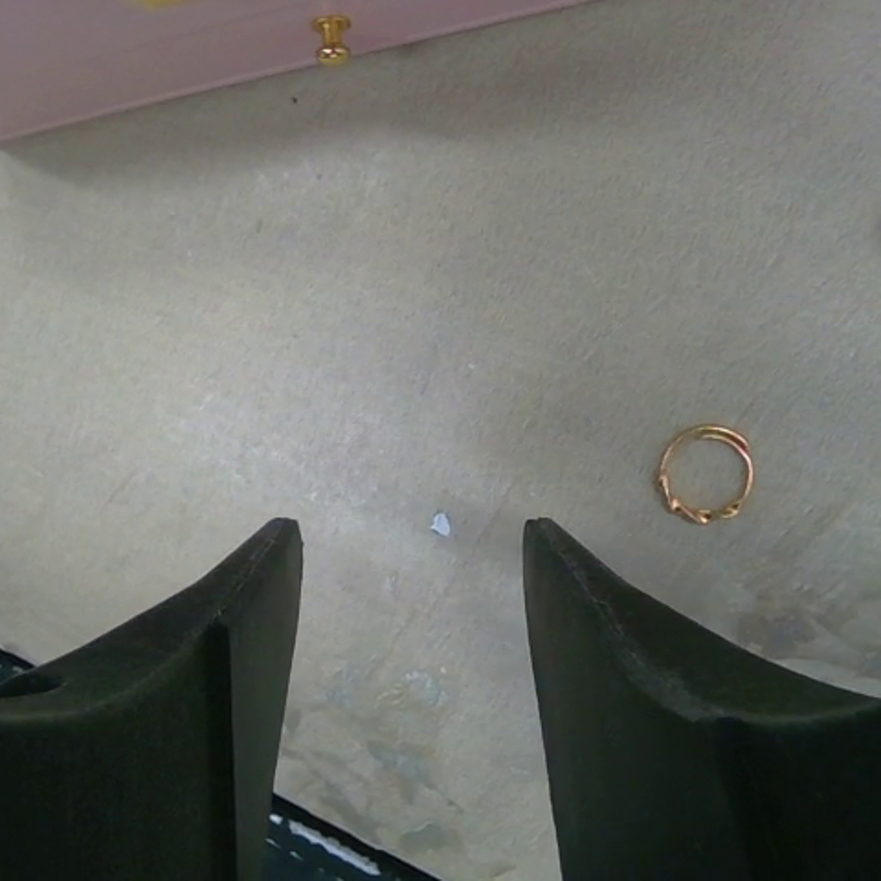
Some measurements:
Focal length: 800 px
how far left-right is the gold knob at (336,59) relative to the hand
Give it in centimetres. Roughly 1.5cm to the left.
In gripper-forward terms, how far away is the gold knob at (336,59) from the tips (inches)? 3.3in from the fingertips.
